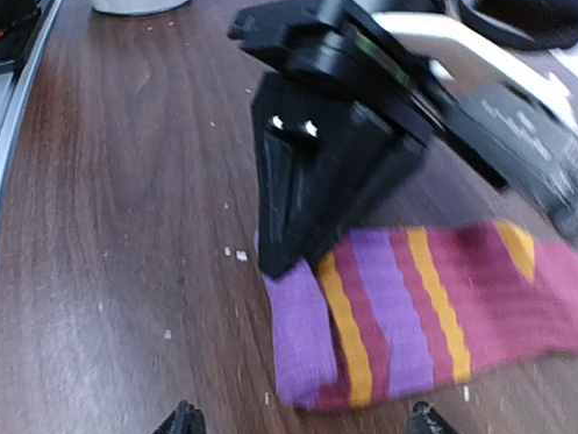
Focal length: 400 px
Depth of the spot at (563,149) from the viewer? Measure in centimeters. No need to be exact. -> The spot at (563,149) sits 8 cm from the camera.
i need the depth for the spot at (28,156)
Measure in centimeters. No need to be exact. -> The spot at (28,156) sits 21 cm from the camera.
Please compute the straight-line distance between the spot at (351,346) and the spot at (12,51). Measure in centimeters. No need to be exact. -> The 3D distance between the spot at (351,346) and the spot at (12,51) comes to 35 cm.
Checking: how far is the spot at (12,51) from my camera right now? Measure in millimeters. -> Looking through the camera, the spot at (12,51) is about 263 mm away.
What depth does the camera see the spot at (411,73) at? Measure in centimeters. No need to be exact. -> Looking through the camera, the spot at (411,73) is about 14 cm away.
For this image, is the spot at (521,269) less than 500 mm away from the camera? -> Yes.
